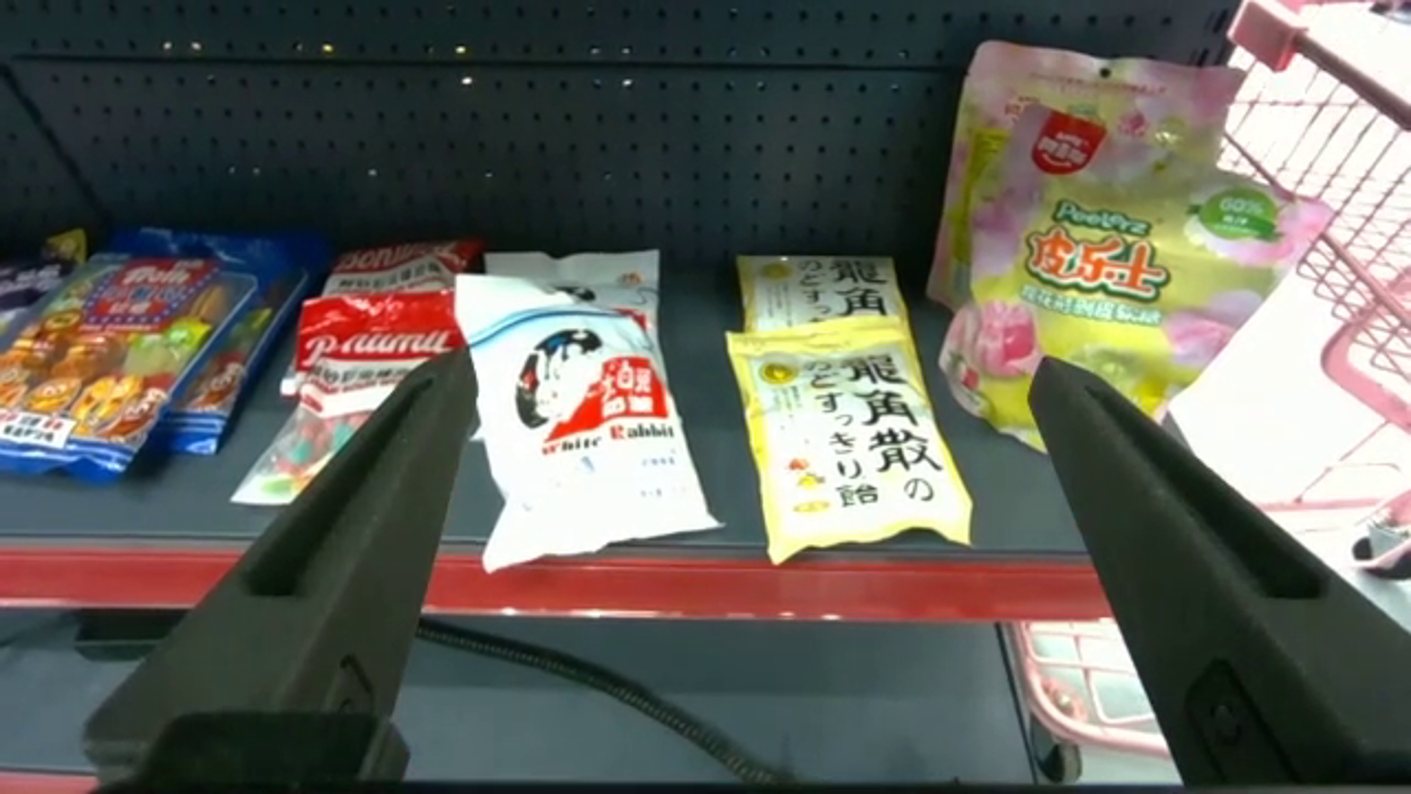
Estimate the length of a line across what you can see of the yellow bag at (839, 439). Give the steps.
Actual size: about 11.4 cm
Endpoints: (754, 457), (934, 421)
Size in the image = sqrt((934 - 754)^2 + (457 - 421)^2) = 184 px
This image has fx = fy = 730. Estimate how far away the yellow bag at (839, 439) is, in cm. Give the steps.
Distance = focal length * actual size / size in the image = 730 * 11.4 / 184 = 45.2 cm
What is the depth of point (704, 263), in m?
0.58
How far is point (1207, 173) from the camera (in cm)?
37.8
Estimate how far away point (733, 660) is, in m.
0.72
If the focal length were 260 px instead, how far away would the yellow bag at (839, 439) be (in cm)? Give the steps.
Distance = focal length * actual size / size in the image = 260 * 11.4 / 184 = 16.1 cm
